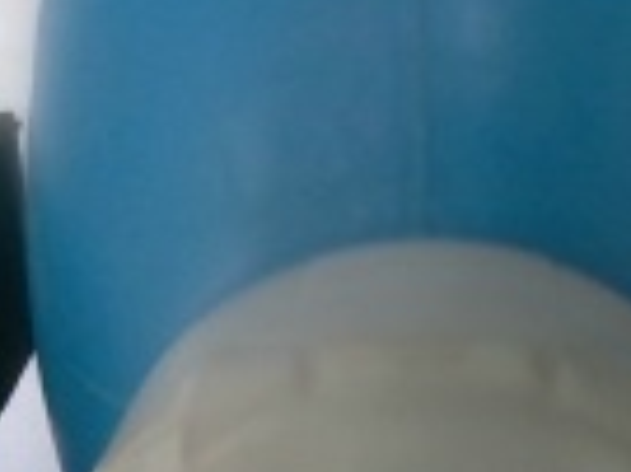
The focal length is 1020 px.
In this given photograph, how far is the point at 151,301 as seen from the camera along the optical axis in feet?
0.24

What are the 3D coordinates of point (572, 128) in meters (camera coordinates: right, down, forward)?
(0.017, -0.007, 0.066)

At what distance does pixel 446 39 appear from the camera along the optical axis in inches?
2.59

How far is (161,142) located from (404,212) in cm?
1.8

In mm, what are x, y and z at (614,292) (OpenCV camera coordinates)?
(20, 4, 67)

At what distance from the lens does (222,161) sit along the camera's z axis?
70 mm

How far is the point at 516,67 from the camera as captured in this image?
0.07 m

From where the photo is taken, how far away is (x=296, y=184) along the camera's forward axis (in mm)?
69

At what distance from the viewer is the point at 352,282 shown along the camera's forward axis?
0.07m

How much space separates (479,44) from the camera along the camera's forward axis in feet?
0.22

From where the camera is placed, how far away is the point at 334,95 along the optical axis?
0.221ft

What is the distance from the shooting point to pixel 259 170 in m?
0.07

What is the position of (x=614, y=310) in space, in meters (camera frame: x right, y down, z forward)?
(0.019, 0.005, 0.065)
